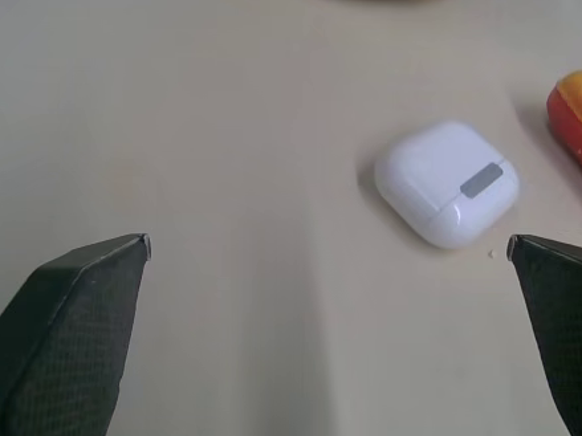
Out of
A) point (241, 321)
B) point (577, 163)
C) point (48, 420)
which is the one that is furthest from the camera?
point (577, 163)

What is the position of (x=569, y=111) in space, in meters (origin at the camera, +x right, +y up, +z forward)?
(0.123, 0.047, 0.227)

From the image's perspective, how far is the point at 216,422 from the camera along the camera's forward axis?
144mm

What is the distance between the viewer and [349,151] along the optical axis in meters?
0.211

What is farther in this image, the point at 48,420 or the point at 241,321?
the point at 241,321

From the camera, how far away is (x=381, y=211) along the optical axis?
0.200 metres

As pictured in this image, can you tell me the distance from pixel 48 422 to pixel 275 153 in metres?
0.149

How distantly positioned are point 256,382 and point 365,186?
0.088 meters

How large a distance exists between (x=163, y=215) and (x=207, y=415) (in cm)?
6.6

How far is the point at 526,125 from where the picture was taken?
251 mm

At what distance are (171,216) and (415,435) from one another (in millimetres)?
103

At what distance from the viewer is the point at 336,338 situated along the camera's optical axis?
6.62 inches

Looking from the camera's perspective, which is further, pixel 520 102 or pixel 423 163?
pixel 520 102

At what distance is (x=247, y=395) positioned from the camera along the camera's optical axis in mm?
151

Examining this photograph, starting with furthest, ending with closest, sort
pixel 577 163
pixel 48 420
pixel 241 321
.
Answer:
pixel 577 163, pixel 241 321, pixel 48 420

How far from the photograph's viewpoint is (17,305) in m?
0.067

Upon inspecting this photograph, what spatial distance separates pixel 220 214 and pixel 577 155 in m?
0.165

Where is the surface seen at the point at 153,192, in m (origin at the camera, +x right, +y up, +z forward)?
(-0.047, 0.009, 0.178)

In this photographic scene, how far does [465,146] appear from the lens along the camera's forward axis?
19.4 centimetres

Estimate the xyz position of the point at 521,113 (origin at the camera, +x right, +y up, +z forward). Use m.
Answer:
(0.114, 0.052, 0.255)

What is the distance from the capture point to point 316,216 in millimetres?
192

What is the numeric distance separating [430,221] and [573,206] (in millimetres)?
93
